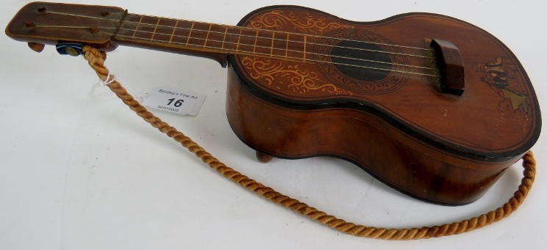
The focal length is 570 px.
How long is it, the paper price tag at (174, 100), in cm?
around 5.3 cm
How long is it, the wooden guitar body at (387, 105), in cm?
around 23.8 cm
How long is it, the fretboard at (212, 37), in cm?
around 14.9 cm
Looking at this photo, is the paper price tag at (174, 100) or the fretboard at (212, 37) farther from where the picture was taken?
the paper price tag
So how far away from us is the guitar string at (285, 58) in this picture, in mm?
around 436 mm
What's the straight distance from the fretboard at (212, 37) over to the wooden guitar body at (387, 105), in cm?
around 14.4 cm
